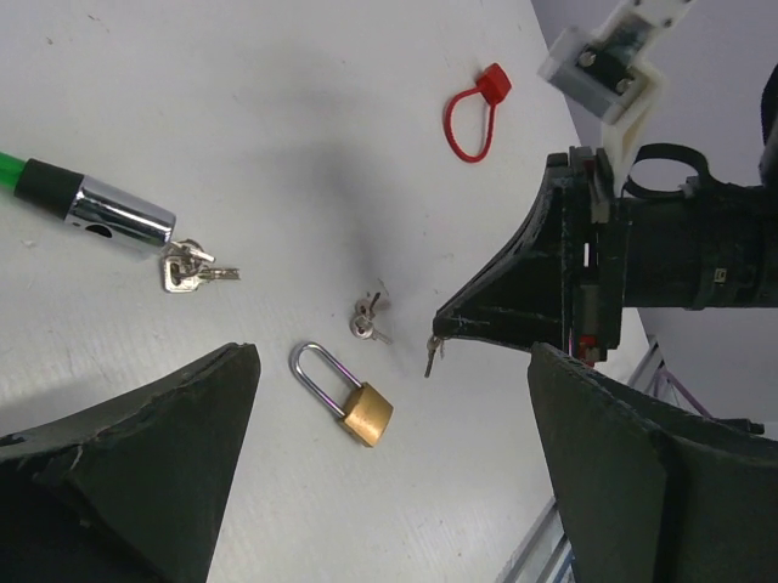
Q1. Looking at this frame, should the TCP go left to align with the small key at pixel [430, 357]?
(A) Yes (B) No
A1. B

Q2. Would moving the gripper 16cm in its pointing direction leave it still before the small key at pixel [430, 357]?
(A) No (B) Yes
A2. A

